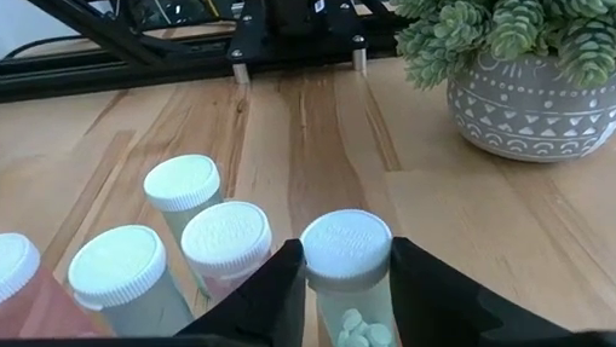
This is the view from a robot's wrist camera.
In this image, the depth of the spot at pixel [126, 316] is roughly one hundred thirteen millimetres.
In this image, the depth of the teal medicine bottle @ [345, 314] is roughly one hundred eight millimetres.
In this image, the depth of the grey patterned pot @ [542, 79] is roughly one hundred seventy-five millimetres.
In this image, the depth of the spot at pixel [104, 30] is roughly three hundred forty-six millimetres.
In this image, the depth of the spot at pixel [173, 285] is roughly one hundred twenty-eight millimetres.
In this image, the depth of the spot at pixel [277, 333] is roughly sixty-two millimetres.
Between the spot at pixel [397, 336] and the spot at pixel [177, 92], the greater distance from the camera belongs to the spot at pixel [177, 92].
